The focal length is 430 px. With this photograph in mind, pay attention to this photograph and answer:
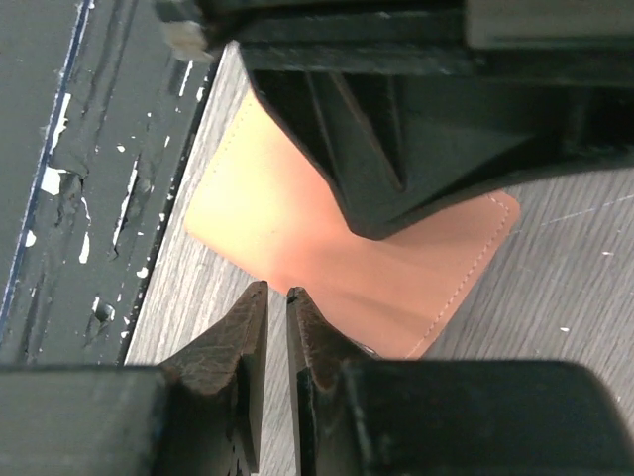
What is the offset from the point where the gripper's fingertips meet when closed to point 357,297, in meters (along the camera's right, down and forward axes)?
(0.029, 0.003, 0.014)

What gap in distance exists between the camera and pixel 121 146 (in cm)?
18.2

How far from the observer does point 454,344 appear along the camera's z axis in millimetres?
186

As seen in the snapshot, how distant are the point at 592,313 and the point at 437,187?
11.9cm

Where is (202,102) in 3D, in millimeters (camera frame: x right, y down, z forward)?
(-49, -57, 179)

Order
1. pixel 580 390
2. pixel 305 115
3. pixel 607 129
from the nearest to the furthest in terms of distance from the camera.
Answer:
1. pixel 580 390
2. pixel 607 129
3. pixel 305 115

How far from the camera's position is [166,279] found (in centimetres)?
18.8

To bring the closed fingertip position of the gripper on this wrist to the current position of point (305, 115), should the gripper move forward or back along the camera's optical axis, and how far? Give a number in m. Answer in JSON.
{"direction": "back", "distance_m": 0.041}

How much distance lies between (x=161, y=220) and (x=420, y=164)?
4.83 inches

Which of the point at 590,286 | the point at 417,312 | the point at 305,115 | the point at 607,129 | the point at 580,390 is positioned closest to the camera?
the point at 580,390

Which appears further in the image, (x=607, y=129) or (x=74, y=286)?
(x=74, y=286)

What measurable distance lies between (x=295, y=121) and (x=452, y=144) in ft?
0.121

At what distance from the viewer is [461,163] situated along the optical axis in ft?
0.325

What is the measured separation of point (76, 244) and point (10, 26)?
0.321 ft

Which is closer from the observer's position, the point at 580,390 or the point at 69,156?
the point at 580,390

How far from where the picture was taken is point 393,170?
11.0cm

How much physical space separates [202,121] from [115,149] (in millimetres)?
41

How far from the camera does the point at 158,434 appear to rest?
0.036 meters

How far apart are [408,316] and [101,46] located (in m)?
0.168

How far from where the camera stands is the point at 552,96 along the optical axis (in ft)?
0.250

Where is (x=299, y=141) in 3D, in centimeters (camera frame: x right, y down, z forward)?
(-0.5, -2.5, 11.0)

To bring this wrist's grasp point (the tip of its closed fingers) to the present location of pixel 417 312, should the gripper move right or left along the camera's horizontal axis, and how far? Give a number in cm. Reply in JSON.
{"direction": "right", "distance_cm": 5.1}

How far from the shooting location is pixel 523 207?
178 millimetres

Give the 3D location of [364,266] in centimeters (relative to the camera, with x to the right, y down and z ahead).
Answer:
(1.7, 1.0, 16.0)

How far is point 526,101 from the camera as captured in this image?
8.0 centimetres

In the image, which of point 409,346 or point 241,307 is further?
point 409,346

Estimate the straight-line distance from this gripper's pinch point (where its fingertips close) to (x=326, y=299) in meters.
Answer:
0.025
